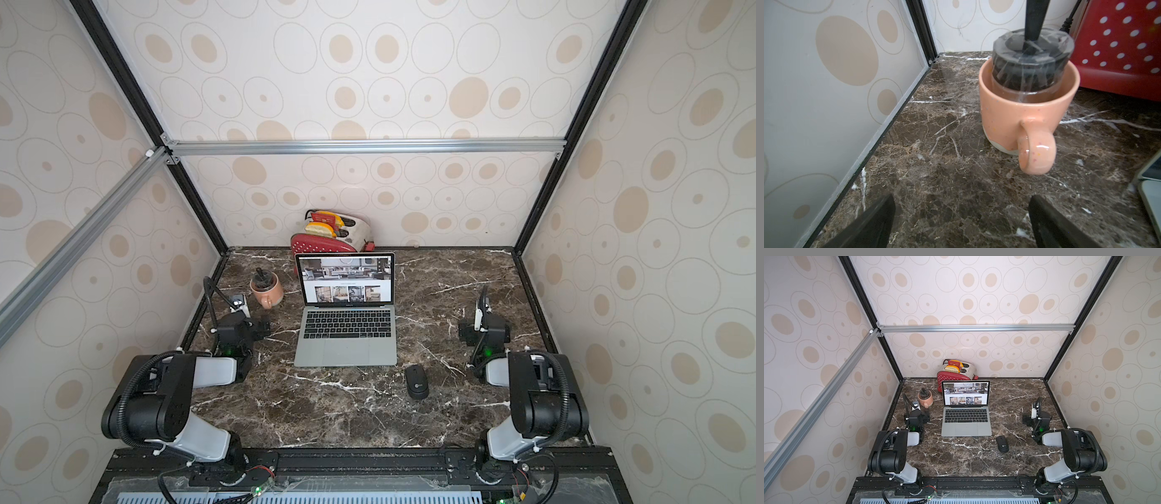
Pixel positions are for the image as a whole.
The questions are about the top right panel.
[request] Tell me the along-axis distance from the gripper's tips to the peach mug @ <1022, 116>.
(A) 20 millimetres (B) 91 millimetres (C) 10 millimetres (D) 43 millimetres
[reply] (D)
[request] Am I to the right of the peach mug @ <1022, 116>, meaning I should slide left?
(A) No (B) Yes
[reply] (A)
